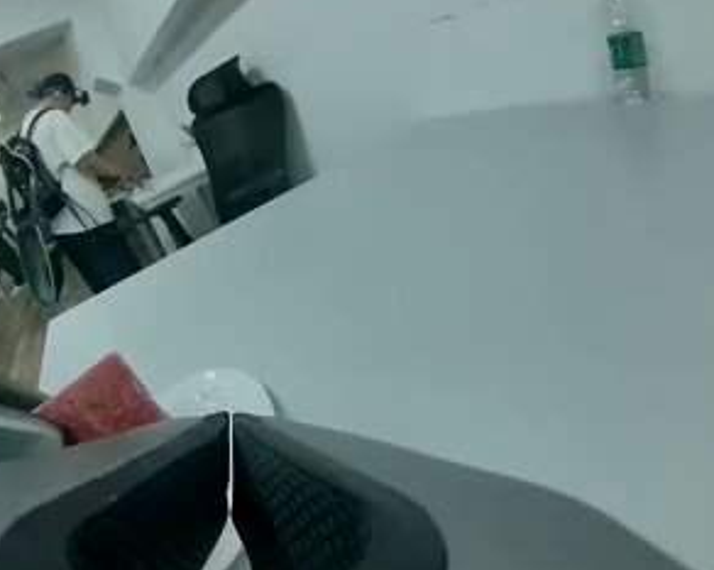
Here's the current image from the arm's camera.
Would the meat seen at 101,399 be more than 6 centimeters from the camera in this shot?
Yes.

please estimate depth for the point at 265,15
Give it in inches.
The depth is 43.1 inches.

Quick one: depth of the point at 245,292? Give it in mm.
398 millimeters, roughly.

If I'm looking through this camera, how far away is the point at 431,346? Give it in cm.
Somewhere near 26.0 centimeters.

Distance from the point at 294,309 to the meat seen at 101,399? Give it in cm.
Close to 22.1 centimeters.

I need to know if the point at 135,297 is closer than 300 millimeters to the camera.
No.

